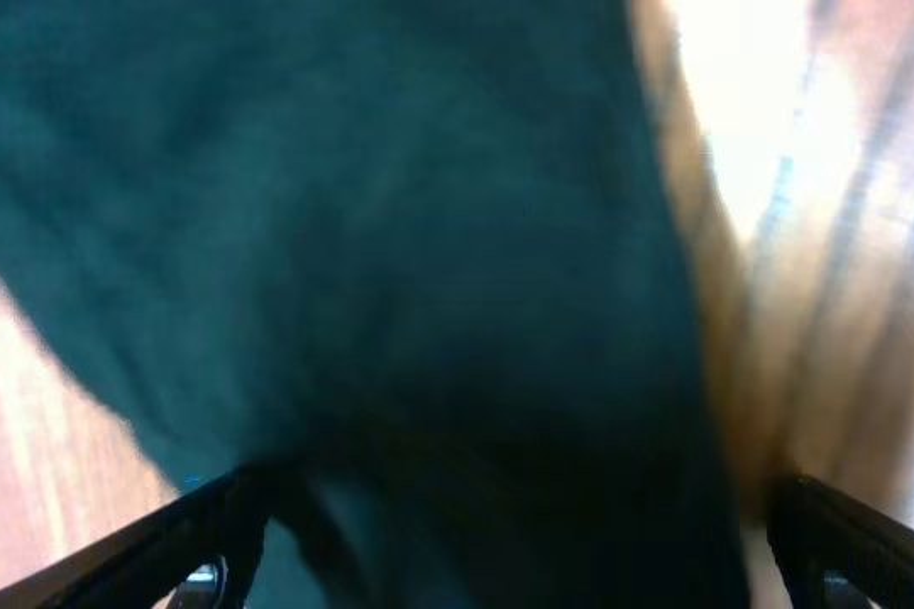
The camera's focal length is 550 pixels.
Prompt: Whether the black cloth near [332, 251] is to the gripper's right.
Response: No

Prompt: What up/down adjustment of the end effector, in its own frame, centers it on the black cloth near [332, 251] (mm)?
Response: Shift 36 mm up.

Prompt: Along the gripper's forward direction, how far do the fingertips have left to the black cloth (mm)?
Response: Around 30 mm forward.

